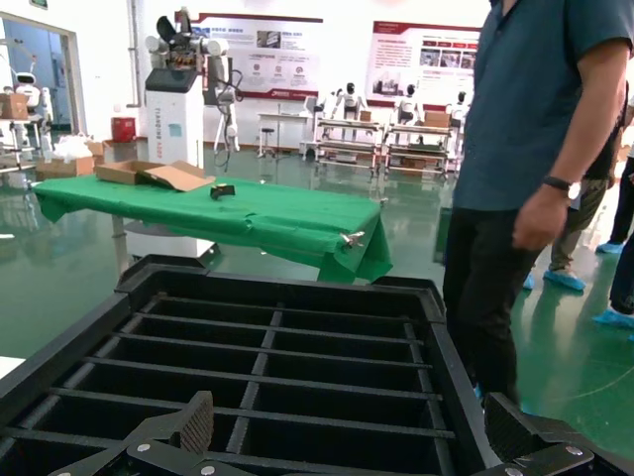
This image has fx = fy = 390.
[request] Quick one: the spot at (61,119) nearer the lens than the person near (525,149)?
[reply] No
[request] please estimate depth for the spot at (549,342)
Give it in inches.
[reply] The depth is 75 inches.
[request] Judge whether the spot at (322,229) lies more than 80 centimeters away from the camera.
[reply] Yes
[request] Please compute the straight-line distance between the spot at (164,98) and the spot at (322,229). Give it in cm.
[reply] That's roughly 165 centimeters.
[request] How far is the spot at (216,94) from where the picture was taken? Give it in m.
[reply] Somewhere near 2.53 meters.
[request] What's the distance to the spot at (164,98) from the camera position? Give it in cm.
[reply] It's roughly 224 centimeters from the lens.
